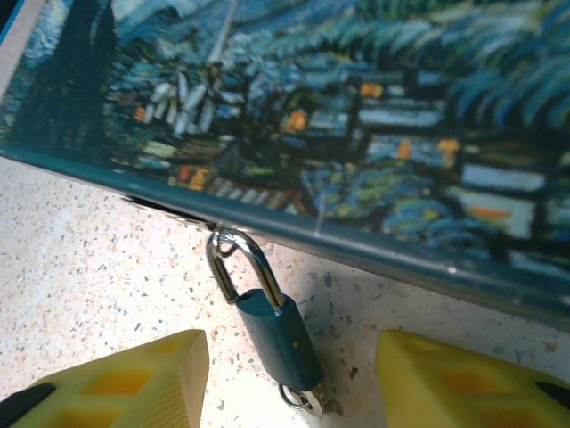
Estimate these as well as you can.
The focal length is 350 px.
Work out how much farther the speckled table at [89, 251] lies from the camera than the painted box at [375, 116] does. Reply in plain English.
How much farther the speckled table at [89, 251] is than the painted box at [375, 116] from the camera: 157 mm.
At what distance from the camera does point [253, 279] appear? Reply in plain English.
The distance between the lens and point [253, 279] is 134 mm.
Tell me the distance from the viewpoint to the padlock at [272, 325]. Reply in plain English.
The depth of the padlock at [272, 325] is 88 mm.
